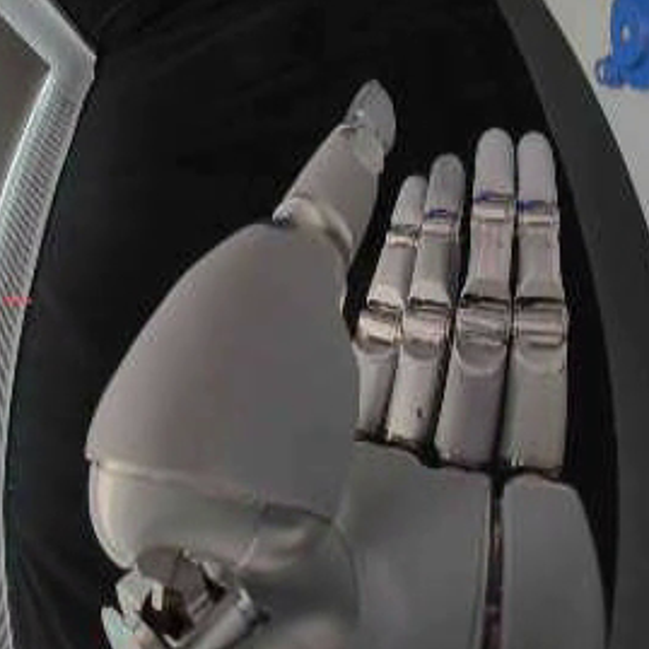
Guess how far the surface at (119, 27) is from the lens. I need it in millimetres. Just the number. 1174
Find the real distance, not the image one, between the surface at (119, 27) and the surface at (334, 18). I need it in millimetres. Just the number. 1229
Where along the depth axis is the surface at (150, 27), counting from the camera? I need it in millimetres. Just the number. 1095
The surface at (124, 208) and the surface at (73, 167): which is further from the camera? surface at (73, 167)
